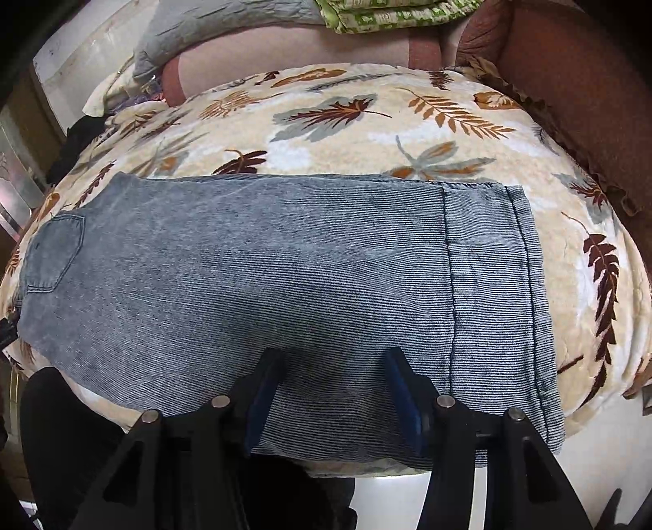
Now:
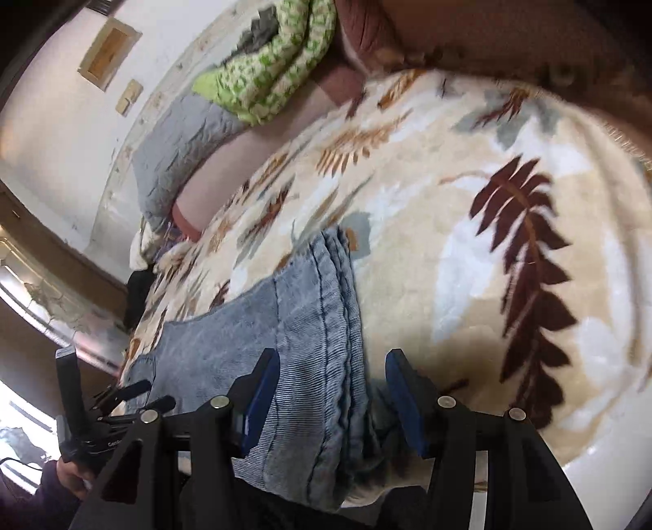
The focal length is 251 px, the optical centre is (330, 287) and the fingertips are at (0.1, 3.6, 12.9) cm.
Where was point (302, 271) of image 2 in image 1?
[482, 206]
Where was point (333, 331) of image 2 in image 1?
[537, 285]
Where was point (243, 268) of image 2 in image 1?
[296, 147]
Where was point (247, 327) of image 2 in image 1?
[366, 223]
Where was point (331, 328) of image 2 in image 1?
[535, 282]
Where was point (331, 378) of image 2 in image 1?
[541, 330]
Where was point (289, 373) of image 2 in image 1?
[476, 312]
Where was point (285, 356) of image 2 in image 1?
[470, 290]
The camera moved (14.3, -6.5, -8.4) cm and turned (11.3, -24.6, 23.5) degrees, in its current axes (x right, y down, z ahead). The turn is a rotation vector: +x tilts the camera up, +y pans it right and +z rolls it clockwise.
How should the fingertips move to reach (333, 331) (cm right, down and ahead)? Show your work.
Same point in image 1: (537, 285)
Lens distortion: too large to triangulate
Estimated depth ≈ 13.7 cm
Right of the camera = (x - centre x) · depth / focal length = (333 - 330) · 13.7 / 251 = 0.2 cm
Down from the camera = (y - centre y) · depth / focal length = (331 - 287) · 13.7 / 251 = 2.4 cm
From the fingertips = (right, down, depth) - fingertips = (0.2, 2.4, 13.7) - (0.1, 3.6, 12.9) = (0.1, -1.2, 0.8) cm
Between the fingers? maybe
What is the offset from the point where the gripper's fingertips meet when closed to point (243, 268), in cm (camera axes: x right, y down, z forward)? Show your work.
Same point in image 1: (296, 147)
Lens distortion: large, but it has little effect on this depth
Corrected for the turn = (296, 147) rotated by (-11.3, 24.6, -23.5) degrees = (362, 208)
Parallax in x = 362 - 243 = 119 px
Pixels from centre = 362 - 330 = 32 px
Depth = (focal length · move right - pixels from centre · move ahead) / parallax = (251 · 14.3 - 32 · (-8.4)) / 119 = (3589.3 - (-268.8)) / 119 = 3858.1 / 119 = 32.4 cm
Right of the camera ≈ -11.8 cm
Down from the camera ≈ -2.6 cm
From the fingertips = (right, down, depth) - fingertips = (-11.8, -2.6, 32.4) - (0.1, 3.6, 12.9) = (-11.9, -6.2, 19.5) cm
Between the fingers? no
